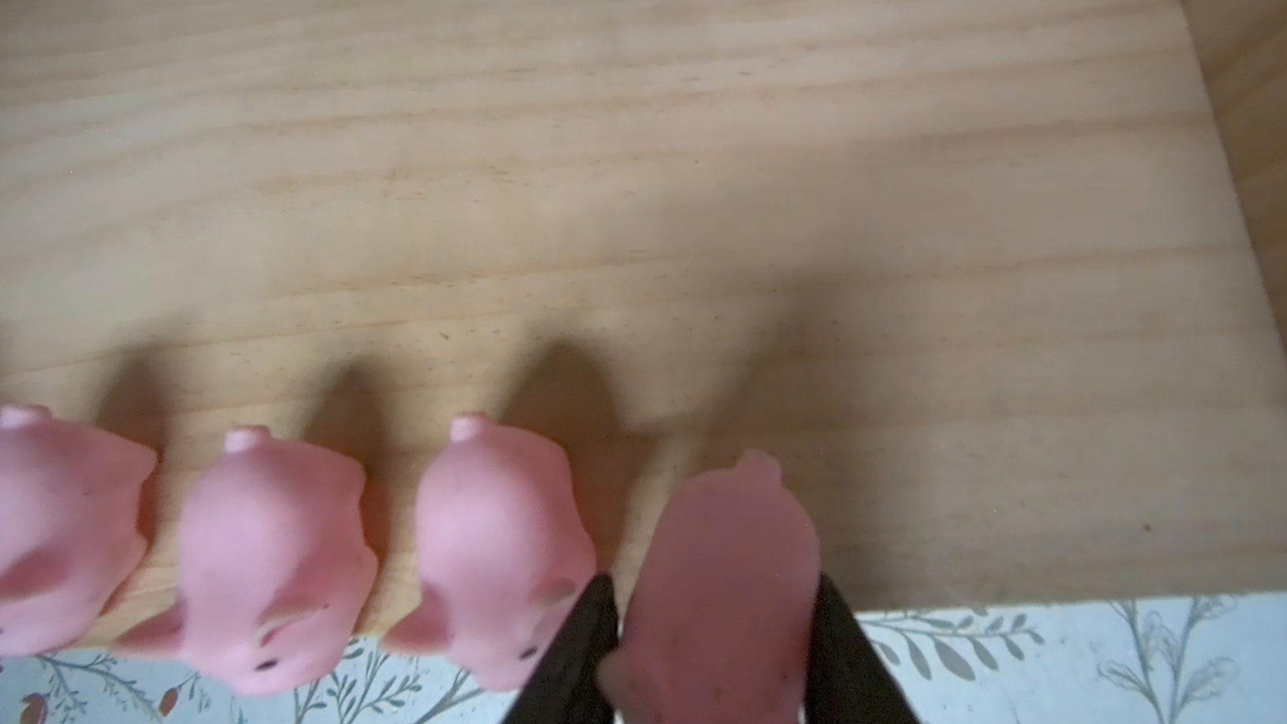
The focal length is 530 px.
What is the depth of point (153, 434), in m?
0.134
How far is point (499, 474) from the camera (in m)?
0.100
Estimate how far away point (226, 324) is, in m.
0.139
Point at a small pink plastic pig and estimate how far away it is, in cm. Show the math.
Pixel: (704, 677)
Edges: (625, 623), (812, 616)
Span in the image = √((812 − 625)² + (623 − 616)²) = 187 px
True span ≈ 2.8 cm
Distance = focal length × true span / span in the image = 530 × 2.8 / 187 = 7.9 cm
